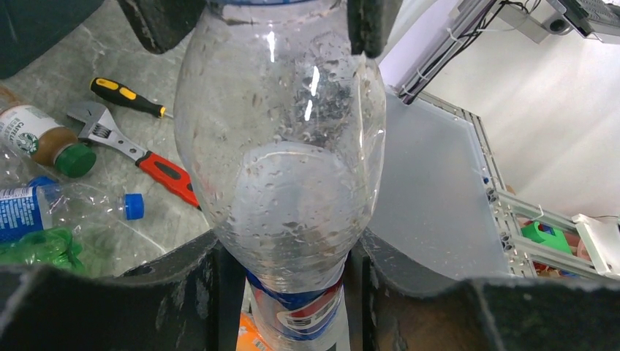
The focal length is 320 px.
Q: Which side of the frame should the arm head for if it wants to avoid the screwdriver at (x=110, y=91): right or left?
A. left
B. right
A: B. right
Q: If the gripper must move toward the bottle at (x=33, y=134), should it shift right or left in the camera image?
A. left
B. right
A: A. left
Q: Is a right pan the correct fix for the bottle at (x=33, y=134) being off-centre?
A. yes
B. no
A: B. no
